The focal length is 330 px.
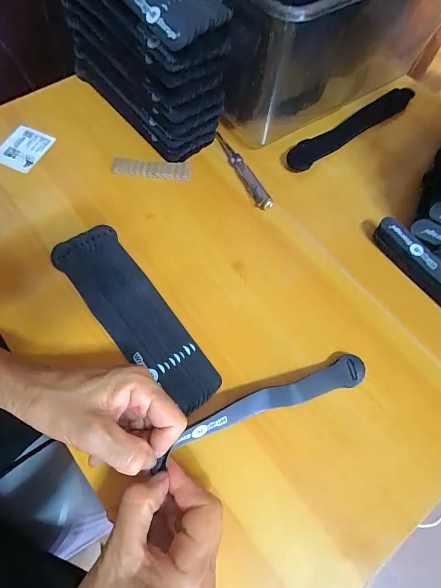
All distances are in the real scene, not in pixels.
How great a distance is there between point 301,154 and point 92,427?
0.361 metres

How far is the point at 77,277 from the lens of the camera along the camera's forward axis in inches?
12.20

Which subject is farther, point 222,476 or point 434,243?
point 434,243

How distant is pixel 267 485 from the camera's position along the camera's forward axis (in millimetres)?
246

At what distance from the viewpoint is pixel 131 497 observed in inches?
7.29

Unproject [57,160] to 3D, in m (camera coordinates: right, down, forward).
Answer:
(-0.190, -0.153, 0.390)

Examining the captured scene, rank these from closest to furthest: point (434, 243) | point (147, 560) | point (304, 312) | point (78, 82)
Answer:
point (147, 560)
point (304, 312)
point (434, 243)
point (78, 82)

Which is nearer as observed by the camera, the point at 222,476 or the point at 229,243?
the point at 222,476

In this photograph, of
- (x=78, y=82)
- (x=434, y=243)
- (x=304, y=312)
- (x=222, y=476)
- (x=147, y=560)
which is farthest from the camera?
(x=78, y=82)

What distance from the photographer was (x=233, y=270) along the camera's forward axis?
331 mm

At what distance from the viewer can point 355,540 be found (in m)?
0.236

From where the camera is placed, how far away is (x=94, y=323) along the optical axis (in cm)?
29.2

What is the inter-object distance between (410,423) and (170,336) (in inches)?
8.60

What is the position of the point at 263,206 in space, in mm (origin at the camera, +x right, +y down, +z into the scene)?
(45, -92, 367)

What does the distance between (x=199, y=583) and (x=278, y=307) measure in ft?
0.724

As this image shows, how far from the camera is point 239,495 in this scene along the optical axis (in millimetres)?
242

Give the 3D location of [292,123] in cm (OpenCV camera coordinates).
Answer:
(8.7, -20.4, 43.1)

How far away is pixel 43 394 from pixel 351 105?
49.9cm

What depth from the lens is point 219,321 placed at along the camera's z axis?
30.5 centimetres

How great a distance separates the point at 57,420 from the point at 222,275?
0.640ft

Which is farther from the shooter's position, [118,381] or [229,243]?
[229,243]

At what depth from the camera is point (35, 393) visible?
0.198 meters

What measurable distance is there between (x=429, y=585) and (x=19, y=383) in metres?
0.857
